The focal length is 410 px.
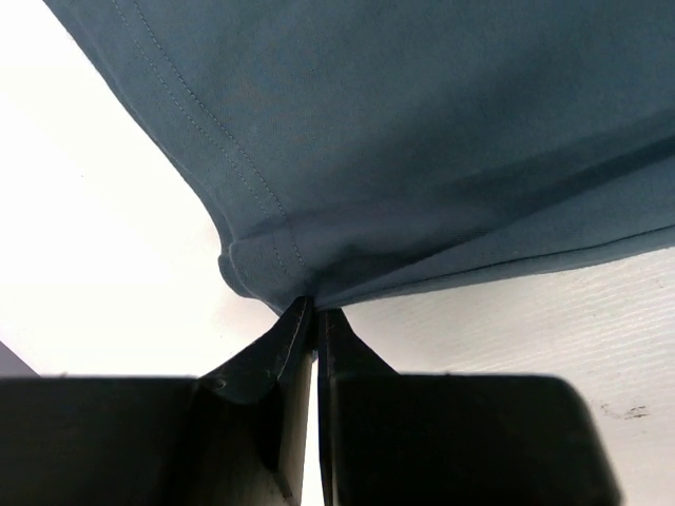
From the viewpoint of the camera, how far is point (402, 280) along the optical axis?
14.9 cm

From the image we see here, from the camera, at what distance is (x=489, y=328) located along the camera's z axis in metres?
0.16

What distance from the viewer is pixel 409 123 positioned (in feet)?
0.43

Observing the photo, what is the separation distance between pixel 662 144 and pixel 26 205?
0.799 ft

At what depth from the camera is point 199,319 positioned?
19.5 cm

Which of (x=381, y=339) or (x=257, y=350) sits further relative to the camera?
(x=381, y=339)

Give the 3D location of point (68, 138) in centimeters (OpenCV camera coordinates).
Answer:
(-10.6, -4.8, 16.2)

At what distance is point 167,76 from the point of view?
14.0cm

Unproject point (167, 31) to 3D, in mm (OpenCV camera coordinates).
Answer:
(-54, -75, 133)

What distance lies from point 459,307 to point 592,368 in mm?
57

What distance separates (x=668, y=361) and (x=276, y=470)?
0.16 m

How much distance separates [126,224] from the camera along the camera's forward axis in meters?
0.18

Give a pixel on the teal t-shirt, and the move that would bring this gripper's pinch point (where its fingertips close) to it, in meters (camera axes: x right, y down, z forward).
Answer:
(422, 137), offset (0.034, -0.056, -0.018)

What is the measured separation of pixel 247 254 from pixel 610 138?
12.8 centimetres

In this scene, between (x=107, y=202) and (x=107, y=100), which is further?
(x=107, y=202)

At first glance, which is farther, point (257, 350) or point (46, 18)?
point (46, 18)

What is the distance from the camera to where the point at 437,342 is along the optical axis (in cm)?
16.9

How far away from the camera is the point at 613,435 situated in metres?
0.17
